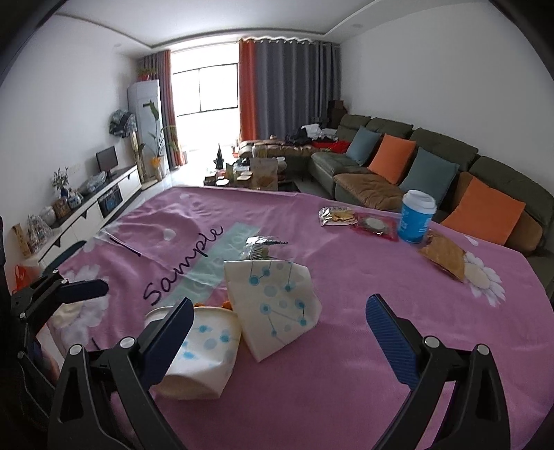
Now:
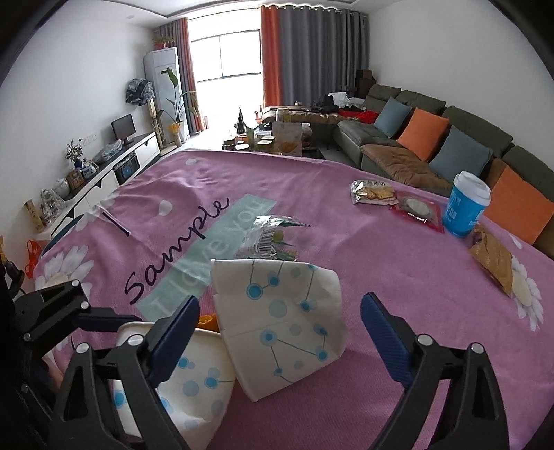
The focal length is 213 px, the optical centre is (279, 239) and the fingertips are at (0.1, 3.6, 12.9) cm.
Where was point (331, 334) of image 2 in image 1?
[307, 306]
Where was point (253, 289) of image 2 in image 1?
[253, 279]
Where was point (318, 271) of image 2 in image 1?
[294, 265]
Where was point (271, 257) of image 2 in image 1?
[263, 259]
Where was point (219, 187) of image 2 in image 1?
[213, 218]
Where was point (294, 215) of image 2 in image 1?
[275, 235]
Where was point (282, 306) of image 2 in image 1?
[273, 289]
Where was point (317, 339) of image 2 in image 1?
[298, 311]
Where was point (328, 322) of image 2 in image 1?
[304, 297]
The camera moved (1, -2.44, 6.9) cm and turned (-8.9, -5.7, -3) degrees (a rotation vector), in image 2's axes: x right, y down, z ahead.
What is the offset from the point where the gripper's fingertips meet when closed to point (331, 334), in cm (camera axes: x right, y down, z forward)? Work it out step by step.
In image 1: (307, 306)
Lens distortion: too large to triangulate
Estimated depth ≈ 11.1 cm
Right of the camera ≈ 3.0 cm
Down from the camera ≈ 5.5 cm
From the fingertips = (right, down, depth) - fingertips = (3.0, 5.5, 11.1) - (0.1, 3.6, 12.9) = (2.9, 1.9, -1.8) cm
Between the fingers? maybe
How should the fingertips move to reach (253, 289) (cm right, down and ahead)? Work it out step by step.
In image 1: (253, 279)
Lens distortion: small
Without the rotation = (253, 279) rotated by (8.9, 5.7, 3) degrees = (273, 244)
Disparity in y = 244 - 289 = -45 px
Pixels from centre = 244 - 239 = 5 px
Depth = (focal length · move down - pixels from centre · move ahead) / disparity = (213 · (-2.44) - 5 · 6.9) / (-45) = (-519.72 - 34.5) / (-45) = -554.22 / (-45) = 12.3 cm
Right of the camera = (x - centre x) · depth / focal length = (253 - 279) · 12.3 / 213 = -1.5 cm
Down from the camera = (y - centre y) · depth / focal length = (289 - 239) · 12.3 / 213 = 2.9 cm
From the fingertips = (right, down, depth) - fingertips = (-1.5, 2.9, 12.3) - (0.1, 3.6, 12.9) = (-1.6, -0.7, -0.6) cm
Between the fingers? yes
